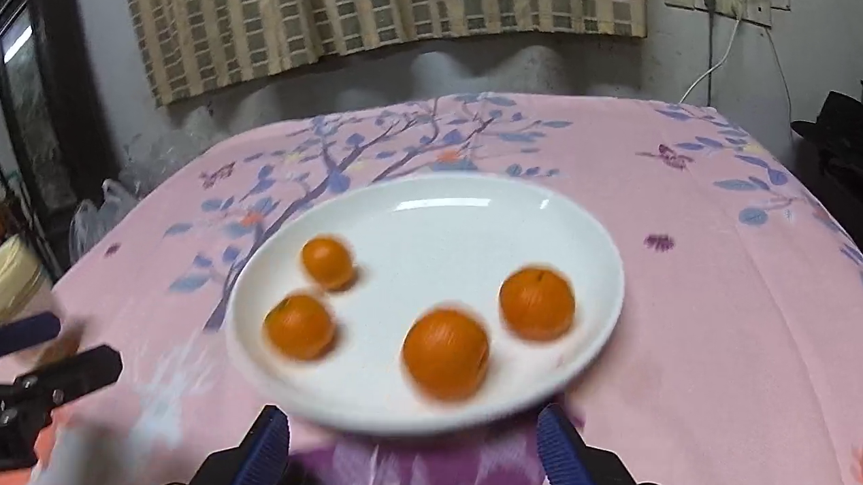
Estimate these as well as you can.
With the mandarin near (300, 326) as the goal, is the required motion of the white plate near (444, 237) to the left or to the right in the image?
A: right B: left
B
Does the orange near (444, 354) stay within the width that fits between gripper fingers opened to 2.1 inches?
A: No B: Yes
B
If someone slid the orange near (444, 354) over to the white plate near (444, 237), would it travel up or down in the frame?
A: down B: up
B
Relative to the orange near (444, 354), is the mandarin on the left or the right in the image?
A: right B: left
B
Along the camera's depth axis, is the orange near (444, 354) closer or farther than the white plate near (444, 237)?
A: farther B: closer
B
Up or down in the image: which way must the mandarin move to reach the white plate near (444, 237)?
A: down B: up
B
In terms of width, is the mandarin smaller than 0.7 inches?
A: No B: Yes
A
